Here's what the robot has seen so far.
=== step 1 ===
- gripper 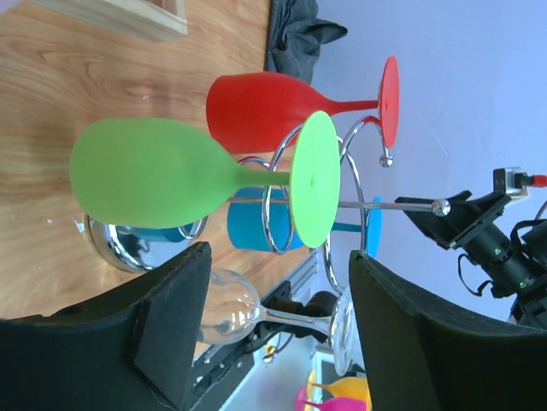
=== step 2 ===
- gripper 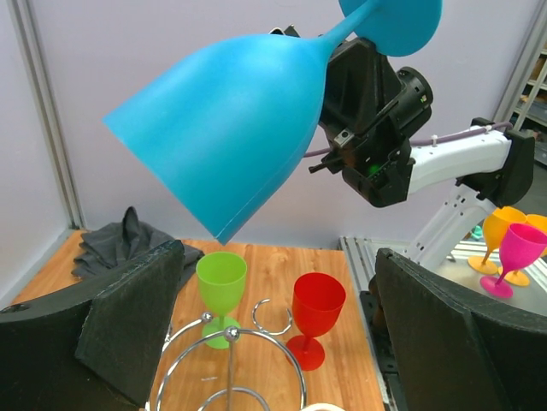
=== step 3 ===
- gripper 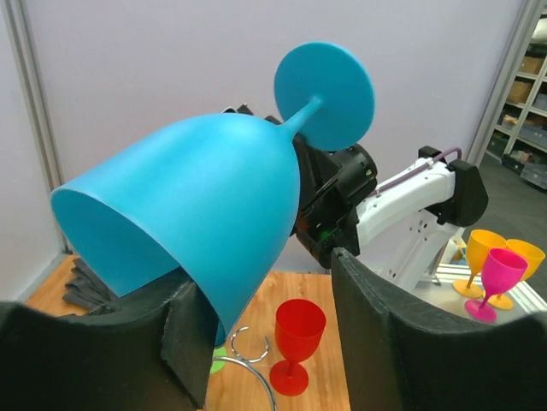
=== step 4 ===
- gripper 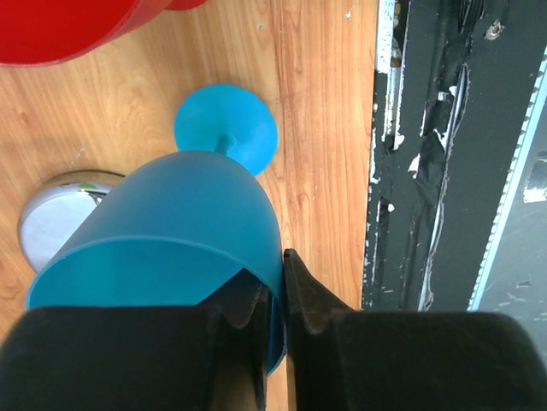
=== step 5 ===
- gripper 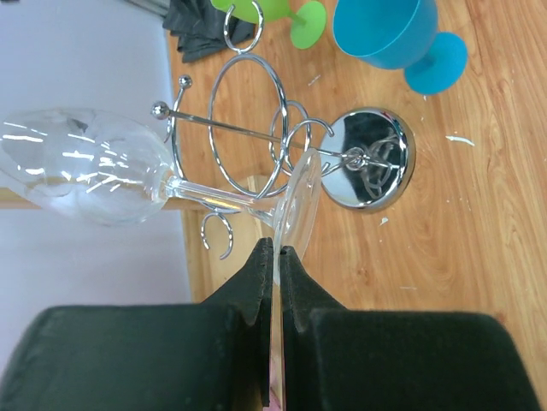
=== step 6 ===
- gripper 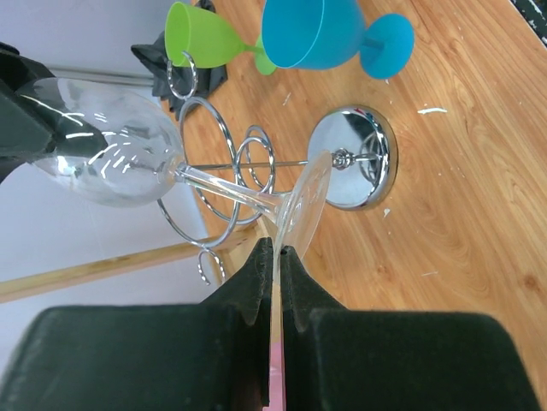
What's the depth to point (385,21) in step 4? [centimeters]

roughly 22.0 centimeters

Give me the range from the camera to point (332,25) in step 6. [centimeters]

roughly 28.8 centimeters

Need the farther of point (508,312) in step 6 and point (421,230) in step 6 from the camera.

point (421,230) in step 6

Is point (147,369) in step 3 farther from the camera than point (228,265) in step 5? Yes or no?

no

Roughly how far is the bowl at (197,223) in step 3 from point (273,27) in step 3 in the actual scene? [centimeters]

roughly 69.3 centimeters

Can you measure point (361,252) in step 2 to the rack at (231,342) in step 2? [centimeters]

roughly 67.2 centimeters

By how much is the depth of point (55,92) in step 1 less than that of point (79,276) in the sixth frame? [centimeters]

18.0 centimeters

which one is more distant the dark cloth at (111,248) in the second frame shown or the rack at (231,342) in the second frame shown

the dark cloth

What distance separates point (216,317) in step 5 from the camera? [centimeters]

roughly 3.5 centimeters

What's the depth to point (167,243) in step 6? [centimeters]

roughly 80.4 centimeters

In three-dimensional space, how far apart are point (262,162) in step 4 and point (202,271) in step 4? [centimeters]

roughly 11.2 centimeters

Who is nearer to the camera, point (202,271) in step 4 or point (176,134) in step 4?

point (202,271) in step 4

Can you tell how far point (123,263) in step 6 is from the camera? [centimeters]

roughly 50.4 centimeters

